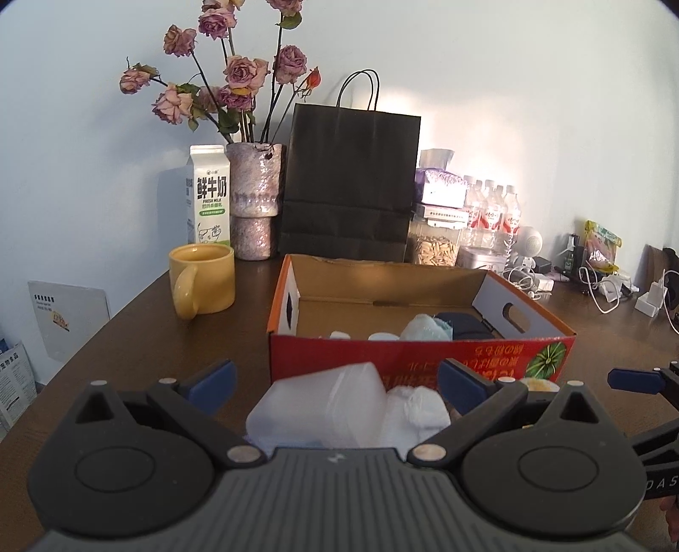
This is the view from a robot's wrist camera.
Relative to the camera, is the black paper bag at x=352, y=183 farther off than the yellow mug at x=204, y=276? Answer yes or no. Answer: Yes
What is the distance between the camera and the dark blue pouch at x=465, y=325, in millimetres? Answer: 378 millimetres
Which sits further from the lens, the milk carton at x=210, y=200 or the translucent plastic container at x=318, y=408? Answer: The milk carton
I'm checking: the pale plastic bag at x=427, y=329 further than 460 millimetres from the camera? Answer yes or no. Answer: No
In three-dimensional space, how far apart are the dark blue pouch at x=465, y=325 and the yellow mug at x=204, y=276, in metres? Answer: 0.340 metres
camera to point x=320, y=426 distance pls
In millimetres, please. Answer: 169 millimetres
